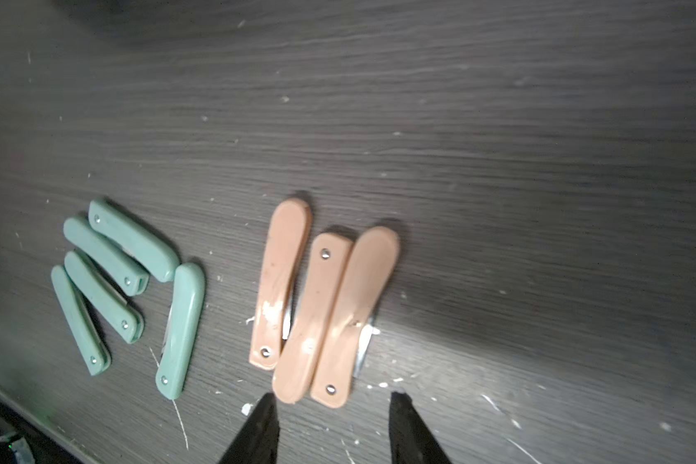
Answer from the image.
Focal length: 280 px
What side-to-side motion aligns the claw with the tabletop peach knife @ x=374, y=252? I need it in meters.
0.015m to the right.

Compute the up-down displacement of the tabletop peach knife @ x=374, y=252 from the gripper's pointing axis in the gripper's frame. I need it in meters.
0.024m up.

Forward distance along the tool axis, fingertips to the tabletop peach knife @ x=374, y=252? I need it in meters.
0.060m.

